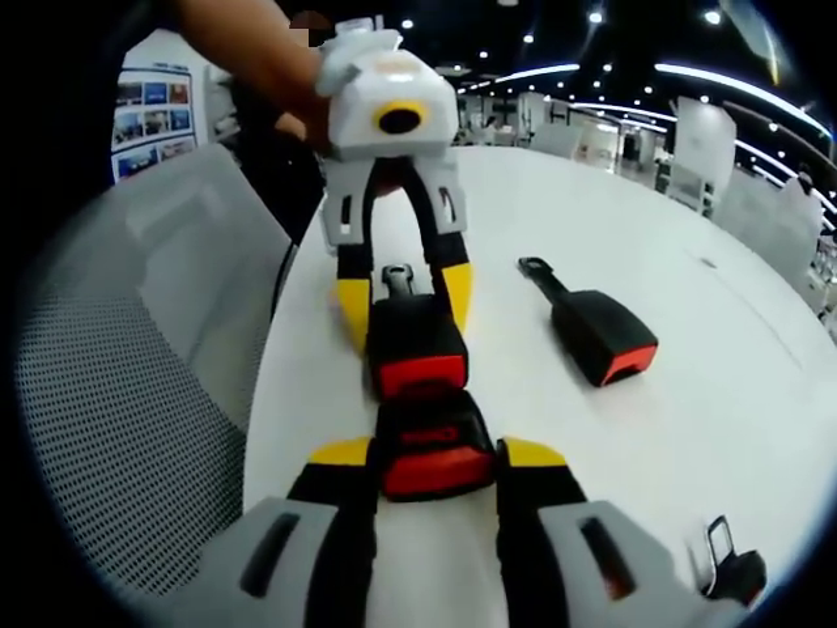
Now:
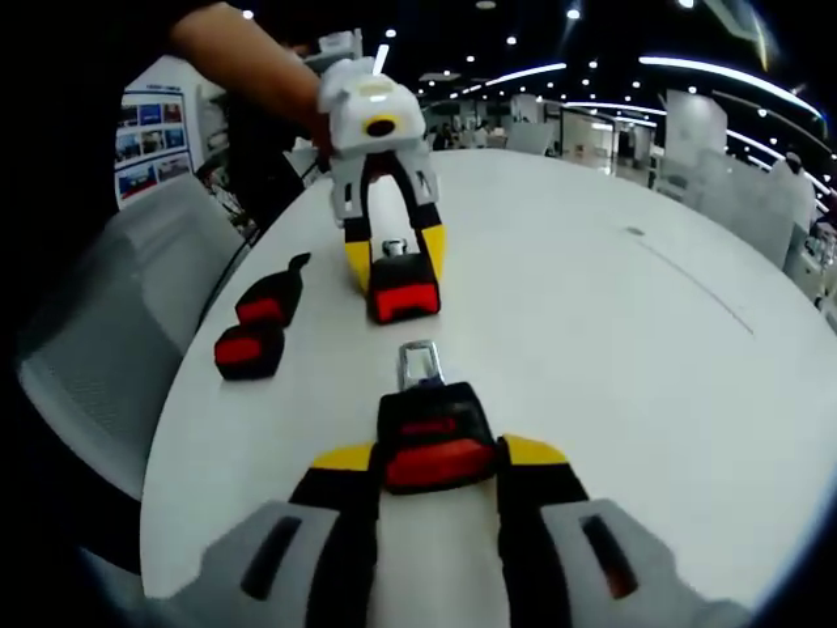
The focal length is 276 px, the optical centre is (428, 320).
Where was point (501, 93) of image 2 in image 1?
[509, 90]
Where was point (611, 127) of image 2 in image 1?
[616, 129]
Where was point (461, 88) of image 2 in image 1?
[469, 83]
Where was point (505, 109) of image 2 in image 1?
[511, 106]
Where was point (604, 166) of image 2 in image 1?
[608, 168]
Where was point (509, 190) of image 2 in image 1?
[581, 201]
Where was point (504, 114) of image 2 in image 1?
[510, 112]
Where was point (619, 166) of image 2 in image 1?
[623, 169]
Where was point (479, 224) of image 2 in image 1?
[592, 245]
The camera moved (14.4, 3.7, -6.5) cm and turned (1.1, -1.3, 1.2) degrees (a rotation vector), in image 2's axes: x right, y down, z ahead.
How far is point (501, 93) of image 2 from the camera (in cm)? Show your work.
In image 1: (509, 90)
Lens distortion: too large to triangulate
Depth by eye ~ 447.2 cm
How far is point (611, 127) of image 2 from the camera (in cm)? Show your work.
In image 1: (616, 129)
Lens distortion: too large to triangulate
Depth by eye ~ 372.8 cm
